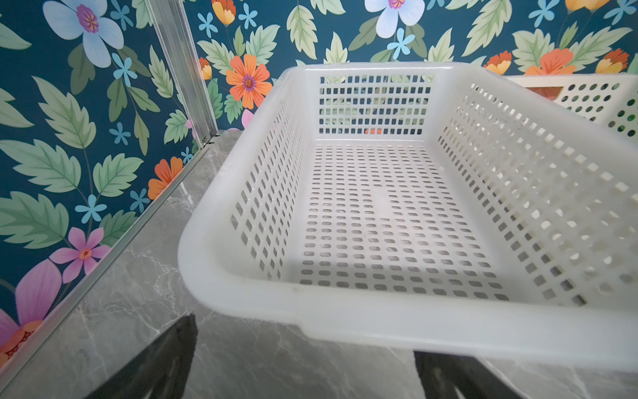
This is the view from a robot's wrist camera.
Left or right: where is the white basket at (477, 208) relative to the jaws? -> Hmm, right.
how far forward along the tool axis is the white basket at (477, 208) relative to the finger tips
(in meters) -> The white basket at (477, 208) is 0.149 metres ahead.
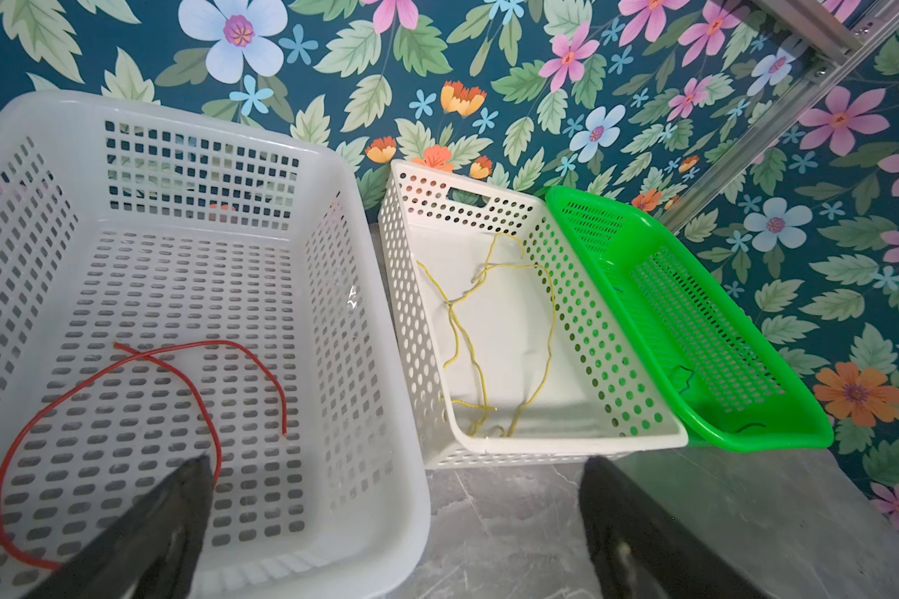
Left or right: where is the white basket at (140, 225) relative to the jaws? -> Hmm, left.
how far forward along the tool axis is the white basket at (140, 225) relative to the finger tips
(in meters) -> The white basket at (140, 225) is 0.286 metres ahead.
